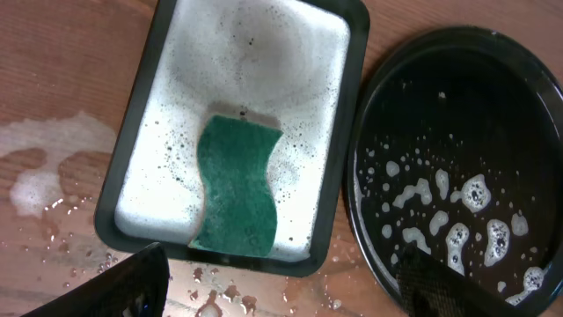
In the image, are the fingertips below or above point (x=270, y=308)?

above

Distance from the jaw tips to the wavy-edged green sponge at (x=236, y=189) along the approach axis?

roughly 135 mm

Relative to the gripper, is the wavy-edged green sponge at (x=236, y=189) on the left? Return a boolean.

true

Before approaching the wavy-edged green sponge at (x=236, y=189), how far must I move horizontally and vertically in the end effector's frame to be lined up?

39 mm left / 57 mm down

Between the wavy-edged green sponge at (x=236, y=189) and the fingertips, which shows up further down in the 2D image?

the fingertips

